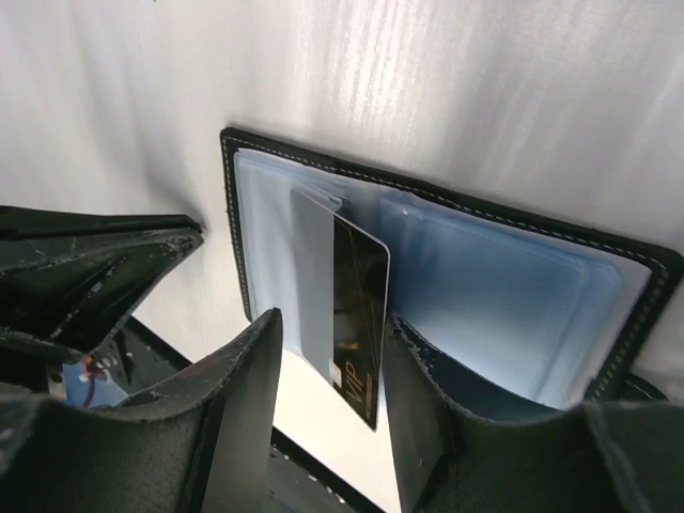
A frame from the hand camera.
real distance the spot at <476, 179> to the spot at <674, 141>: 0.05 m
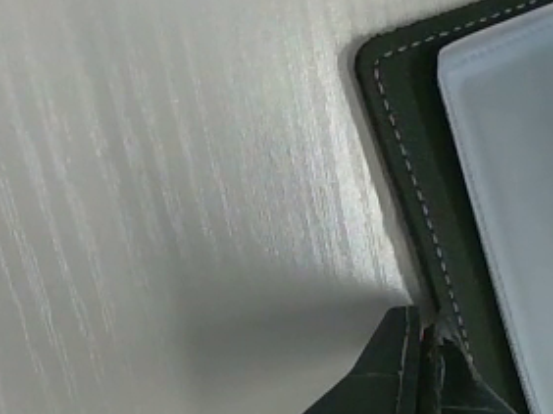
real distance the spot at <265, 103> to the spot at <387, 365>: 0.05 m
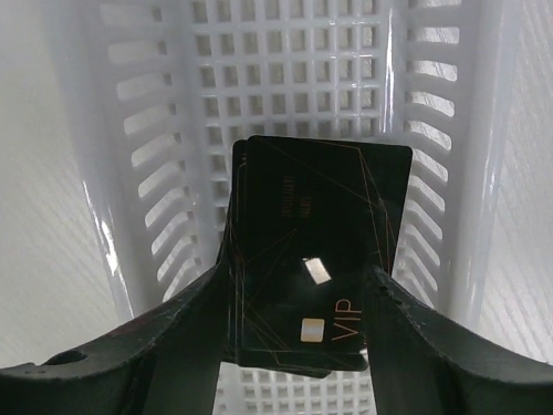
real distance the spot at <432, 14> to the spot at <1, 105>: 0.14 m
